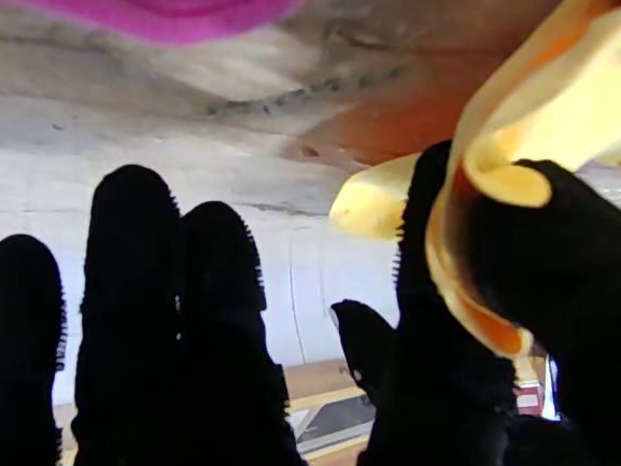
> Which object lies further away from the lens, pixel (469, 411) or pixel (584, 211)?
pixel (469, 411)
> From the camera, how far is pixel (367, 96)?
0.128 meters
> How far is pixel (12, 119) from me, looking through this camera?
0.129 meters
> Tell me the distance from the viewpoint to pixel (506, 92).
0.082 meters
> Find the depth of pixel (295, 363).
0.633 meters
